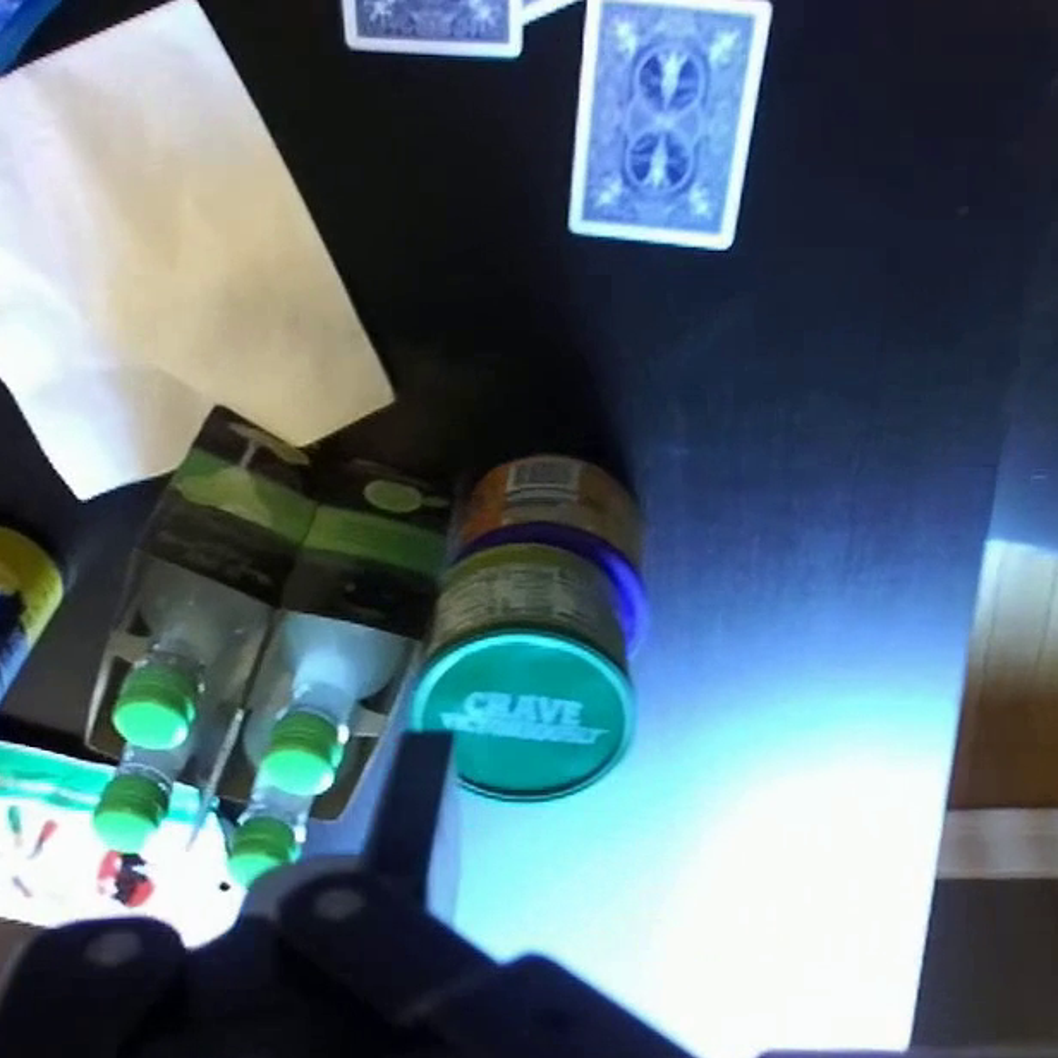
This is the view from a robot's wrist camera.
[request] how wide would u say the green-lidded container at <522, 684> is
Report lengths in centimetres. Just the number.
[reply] 7.4
